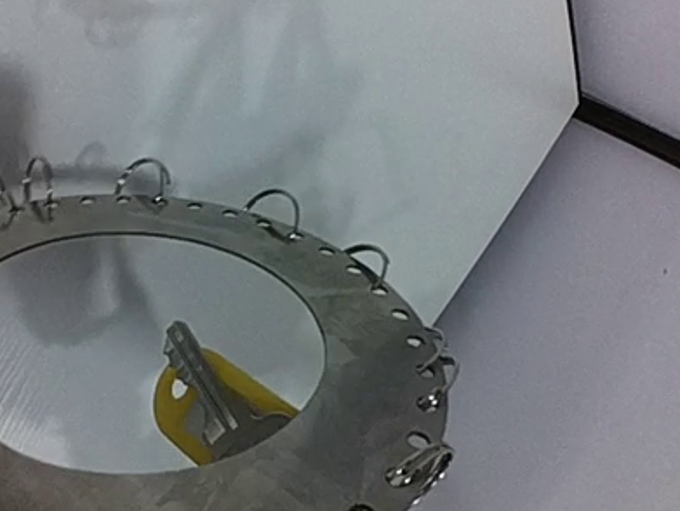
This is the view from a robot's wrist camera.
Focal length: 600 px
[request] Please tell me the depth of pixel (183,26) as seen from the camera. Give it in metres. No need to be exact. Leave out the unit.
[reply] 0.31
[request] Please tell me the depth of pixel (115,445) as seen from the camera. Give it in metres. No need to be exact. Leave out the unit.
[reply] 0.38
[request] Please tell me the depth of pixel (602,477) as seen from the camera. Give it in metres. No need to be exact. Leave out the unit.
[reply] 0.69
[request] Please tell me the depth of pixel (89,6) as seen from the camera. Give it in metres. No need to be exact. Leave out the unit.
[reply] 0.26
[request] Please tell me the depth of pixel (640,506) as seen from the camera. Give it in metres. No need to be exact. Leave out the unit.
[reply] 0.65
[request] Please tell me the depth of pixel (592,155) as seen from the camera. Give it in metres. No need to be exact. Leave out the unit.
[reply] 0.83
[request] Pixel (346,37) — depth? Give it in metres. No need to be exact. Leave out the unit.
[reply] 0.41
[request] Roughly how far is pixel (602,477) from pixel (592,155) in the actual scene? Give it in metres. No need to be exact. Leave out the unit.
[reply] 0.46
